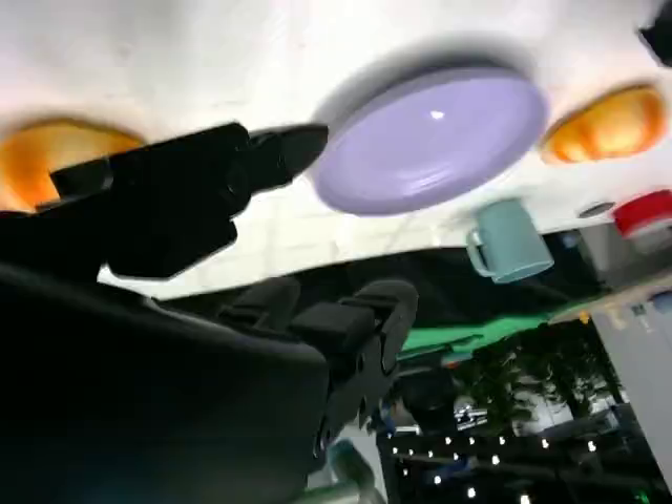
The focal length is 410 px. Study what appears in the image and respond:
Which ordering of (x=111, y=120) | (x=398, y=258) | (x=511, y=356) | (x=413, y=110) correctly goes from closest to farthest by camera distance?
(x=111, y=120), (x=413, y=110), (x=398, y=258), (x=511, y=356)

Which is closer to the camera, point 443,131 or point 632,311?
point 443,131

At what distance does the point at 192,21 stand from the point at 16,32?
8.0 centimetres

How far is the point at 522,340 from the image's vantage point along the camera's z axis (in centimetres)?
411.5

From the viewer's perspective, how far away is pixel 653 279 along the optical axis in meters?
1.888

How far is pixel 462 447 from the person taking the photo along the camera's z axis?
16.480 feet

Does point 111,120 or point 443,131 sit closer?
point 111,120

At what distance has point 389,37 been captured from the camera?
9.64 inches

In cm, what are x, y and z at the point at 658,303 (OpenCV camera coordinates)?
(167.3, 25.0, 211.3)

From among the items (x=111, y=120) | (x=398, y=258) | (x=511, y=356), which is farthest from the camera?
(x=511, y=356)

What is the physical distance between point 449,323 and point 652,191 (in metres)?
0.495

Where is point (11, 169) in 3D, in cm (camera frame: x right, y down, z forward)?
(-19.8, -5.3, 24.8)

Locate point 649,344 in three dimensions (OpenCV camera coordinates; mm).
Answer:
(1747, 498, 2272)

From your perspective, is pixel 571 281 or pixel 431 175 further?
pixel 571 281

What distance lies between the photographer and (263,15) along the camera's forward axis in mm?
213

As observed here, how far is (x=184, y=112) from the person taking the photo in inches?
10.32

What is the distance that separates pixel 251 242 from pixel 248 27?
0.279m

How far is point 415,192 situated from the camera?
0.431 meters

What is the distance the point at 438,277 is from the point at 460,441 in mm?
4770

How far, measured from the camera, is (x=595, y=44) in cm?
29.1

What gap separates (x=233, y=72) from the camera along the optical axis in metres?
0.242

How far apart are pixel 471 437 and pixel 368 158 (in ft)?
17.871

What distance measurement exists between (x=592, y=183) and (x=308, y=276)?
1.898ft
